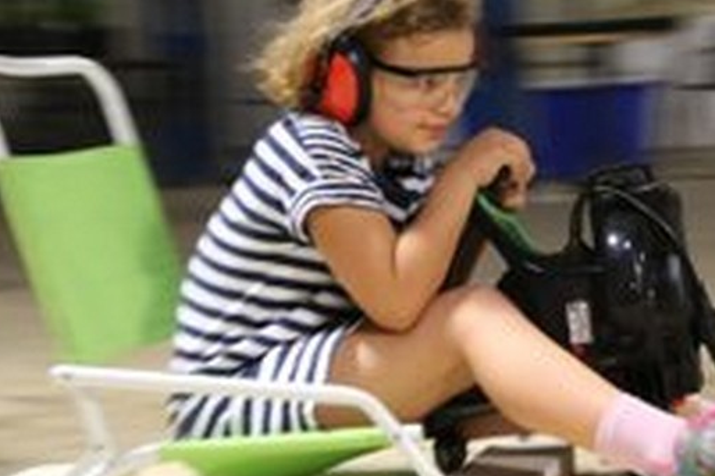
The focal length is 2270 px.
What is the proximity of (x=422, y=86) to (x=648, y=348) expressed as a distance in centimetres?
42

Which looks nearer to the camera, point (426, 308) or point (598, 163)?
point (426, 308)

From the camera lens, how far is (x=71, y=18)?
11.7 metres

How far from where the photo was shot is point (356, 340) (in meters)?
2.78

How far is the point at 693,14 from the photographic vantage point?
1460 centimetres

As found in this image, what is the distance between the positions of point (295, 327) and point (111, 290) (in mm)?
291

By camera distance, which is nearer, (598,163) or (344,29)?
(344,29)

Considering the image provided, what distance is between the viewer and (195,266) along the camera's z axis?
2.92m

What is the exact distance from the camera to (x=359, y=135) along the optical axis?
2.84 m

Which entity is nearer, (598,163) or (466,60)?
(466,60)

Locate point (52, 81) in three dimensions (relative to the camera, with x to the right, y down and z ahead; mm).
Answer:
(-1355, -696, 10262)

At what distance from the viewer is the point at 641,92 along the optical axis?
10608 millimetres

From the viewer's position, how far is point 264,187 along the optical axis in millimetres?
2791

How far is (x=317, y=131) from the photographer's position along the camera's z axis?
9.04ft

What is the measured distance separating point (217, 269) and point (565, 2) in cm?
1255

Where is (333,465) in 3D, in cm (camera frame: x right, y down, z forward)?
(-3, 28, 285)

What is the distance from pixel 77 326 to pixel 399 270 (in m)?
0.46

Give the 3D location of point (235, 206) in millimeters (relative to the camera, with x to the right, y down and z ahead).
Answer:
(-151, -39, 2850)

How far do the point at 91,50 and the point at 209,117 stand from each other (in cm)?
83

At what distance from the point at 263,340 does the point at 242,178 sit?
0.67ft

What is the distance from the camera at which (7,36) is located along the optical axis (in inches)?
438
